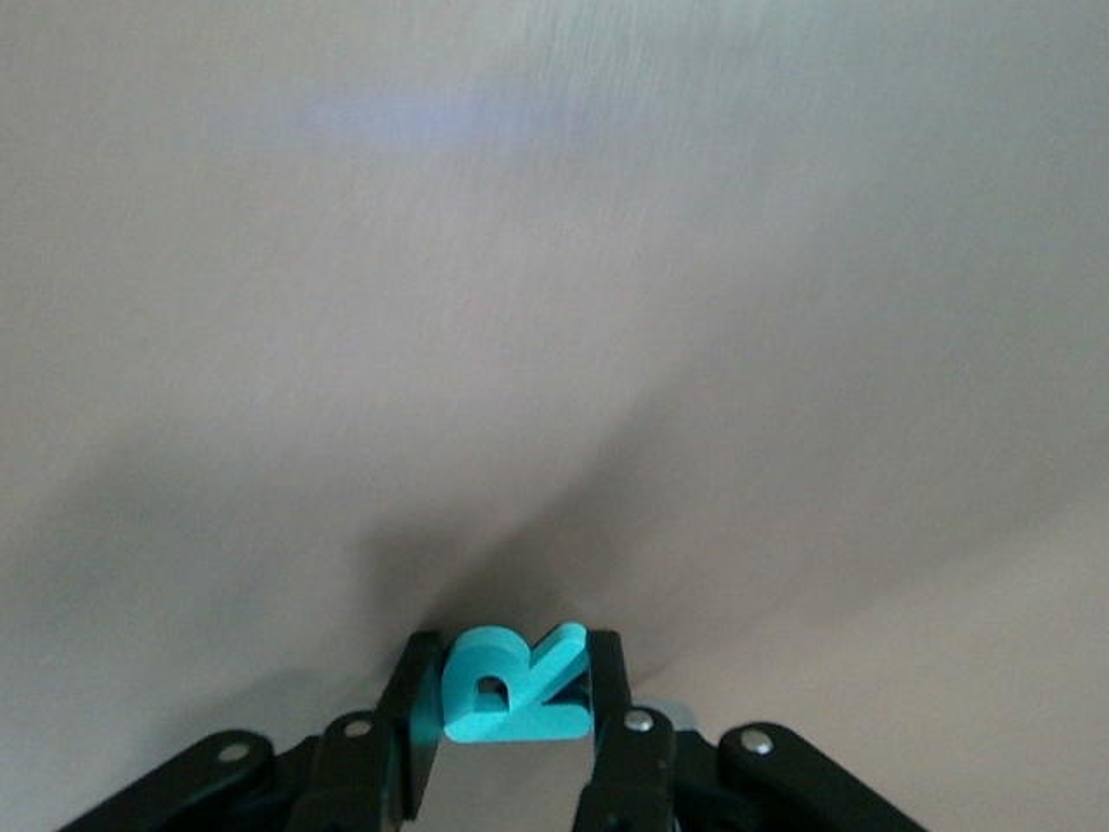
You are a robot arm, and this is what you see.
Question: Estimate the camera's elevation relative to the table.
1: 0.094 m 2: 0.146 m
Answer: 2: 0.146 m

